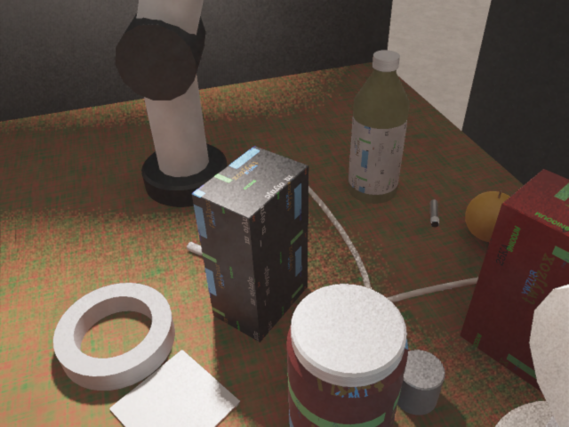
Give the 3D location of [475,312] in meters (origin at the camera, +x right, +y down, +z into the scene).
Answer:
(0.180, 0.094, 0.483)

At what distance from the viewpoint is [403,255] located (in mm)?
605

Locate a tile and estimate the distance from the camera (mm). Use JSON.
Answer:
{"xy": [176, 398], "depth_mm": 468}

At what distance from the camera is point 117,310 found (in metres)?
0.548

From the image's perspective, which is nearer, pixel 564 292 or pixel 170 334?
pixel 564 292

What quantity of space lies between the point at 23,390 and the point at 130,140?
0.440 m

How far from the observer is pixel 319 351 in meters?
0.342

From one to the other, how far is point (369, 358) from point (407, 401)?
136 mm

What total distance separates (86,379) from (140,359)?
5.0 centimetres

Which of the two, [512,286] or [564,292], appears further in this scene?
[512,286]

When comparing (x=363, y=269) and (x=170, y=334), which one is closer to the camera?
(x=170, y=334)

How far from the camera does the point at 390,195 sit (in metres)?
0.681

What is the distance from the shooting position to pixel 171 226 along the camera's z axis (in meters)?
0.655

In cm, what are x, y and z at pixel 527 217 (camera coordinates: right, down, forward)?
(18.7, 0.3, 39.4)

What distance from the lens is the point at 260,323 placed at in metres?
0.500

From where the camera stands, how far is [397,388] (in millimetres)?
360

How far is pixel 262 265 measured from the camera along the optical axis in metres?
0.459

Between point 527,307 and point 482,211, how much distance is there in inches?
7.01

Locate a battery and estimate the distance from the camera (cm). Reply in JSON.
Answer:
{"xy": [434, 213], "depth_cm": 64.6}
